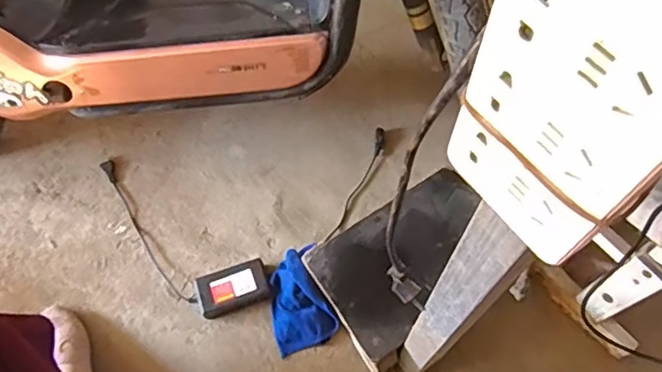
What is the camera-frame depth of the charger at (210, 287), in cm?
96.7
